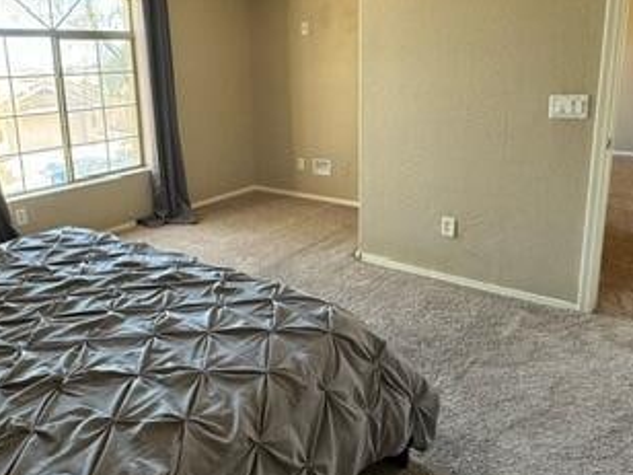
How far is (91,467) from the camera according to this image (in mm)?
1111

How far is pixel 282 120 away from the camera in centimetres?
543

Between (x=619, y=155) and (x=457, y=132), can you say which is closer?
(x=457, y=132)

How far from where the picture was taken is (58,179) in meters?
4.06

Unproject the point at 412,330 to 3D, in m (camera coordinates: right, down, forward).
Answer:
(0.46, 0.45, 2.91)

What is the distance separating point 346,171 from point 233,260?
1.81 metres

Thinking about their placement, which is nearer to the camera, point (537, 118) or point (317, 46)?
point (537, 118)

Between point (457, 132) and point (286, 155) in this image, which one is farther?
point (286, 155)

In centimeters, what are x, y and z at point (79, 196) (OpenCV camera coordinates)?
(-195, -35, 412)

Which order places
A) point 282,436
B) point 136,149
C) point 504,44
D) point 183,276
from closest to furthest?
point 282,436
point 183,276
point 504,44
point 136,149

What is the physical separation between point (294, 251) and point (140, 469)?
2.89 metres

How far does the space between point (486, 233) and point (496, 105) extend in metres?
0.74

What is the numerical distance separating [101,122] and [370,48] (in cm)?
241

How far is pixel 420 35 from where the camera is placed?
3.16 metres

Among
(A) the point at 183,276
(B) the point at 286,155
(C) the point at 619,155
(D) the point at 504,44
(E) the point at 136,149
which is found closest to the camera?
(A) the point at 183,276

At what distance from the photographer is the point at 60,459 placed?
44.6 inches

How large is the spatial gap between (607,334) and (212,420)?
230cm

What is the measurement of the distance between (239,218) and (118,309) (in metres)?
3.07

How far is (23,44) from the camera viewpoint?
360cm

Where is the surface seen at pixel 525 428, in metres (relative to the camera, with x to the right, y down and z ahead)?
(0.76, 0.69, 2.22)

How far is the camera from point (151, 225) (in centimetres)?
457

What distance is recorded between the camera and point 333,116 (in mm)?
5083

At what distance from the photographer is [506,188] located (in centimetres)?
316
